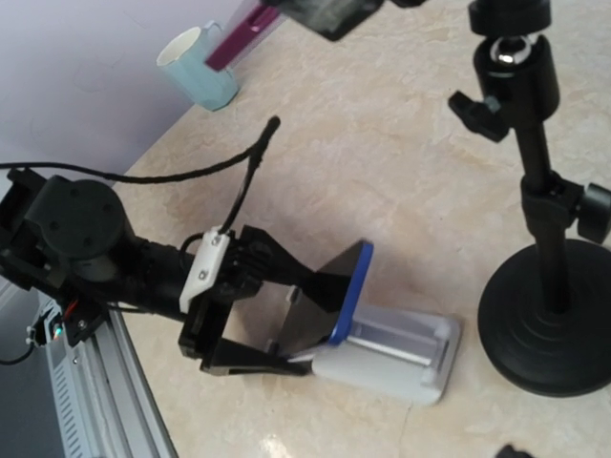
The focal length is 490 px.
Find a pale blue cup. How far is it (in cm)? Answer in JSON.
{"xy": [211, 90], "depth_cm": 69.0}
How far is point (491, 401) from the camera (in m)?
0.300
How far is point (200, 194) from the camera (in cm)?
62.0
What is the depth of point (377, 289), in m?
0.399
